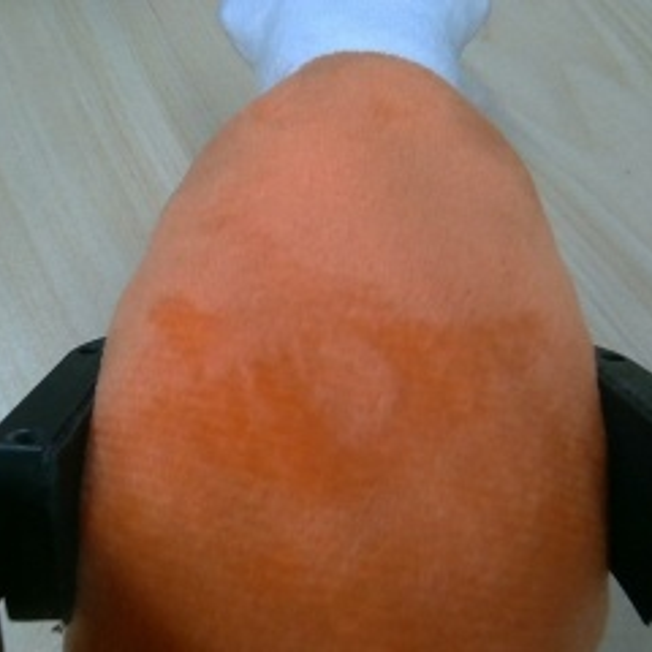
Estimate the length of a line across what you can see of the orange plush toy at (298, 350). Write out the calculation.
Real span ≈ 6.3 cm
Edge pixels: (107, 350), (590, 350)
Span in pixels = 590 − 107 = 483 px
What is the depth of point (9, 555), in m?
0.068
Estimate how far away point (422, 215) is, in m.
0.070
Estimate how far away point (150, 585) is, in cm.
6.3
